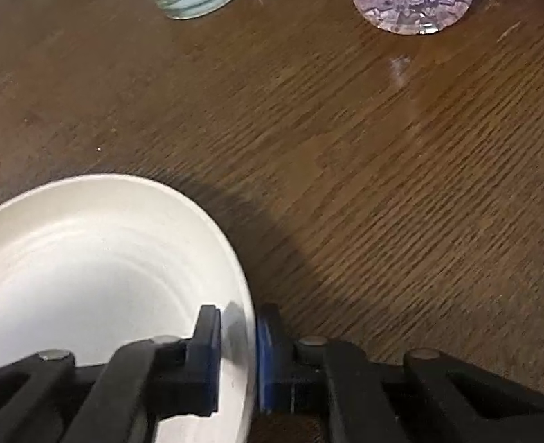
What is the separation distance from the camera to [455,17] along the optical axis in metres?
0.218

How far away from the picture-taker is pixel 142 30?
0.297 m

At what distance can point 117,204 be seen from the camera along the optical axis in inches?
7.47

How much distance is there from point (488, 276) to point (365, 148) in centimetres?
7.3

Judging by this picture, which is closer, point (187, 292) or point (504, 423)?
point (504, 423)

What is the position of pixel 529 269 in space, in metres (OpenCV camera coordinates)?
(0.090, 0.018, 0.164)

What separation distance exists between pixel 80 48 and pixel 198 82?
11.2 centimetres

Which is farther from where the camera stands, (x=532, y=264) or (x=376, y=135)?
(x=376, y=135)

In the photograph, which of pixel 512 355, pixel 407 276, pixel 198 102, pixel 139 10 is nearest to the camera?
pixel 512 355

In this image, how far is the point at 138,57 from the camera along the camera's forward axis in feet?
0.928

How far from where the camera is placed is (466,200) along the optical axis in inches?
7.20

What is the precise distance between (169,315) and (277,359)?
0.076 m

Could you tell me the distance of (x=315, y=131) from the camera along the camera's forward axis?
21.9 centimetres

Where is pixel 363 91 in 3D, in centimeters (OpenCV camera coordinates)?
(4.1, -5.7, 22.1)

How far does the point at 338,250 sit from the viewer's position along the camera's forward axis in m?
0.190

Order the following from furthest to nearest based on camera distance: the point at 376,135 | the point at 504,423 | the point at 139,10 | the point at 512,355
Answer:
1. the point at 139,10
2. the point at 376,135
3. the point at 512,355
4. the point at 504,423

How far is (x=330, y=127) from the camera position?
217 mm

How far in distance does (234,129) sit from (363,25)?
0.084 metres

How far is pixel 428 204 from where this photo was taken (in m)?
0.188

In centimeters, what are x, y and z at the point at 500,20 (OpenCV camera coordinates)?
(11.2, -9.5, 21.8)

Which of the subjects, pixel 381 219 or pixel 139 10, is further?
pixel 139 10

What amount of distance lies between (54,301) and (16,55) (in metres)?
0.239

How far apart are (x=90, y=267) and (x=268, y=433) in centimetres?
9.4
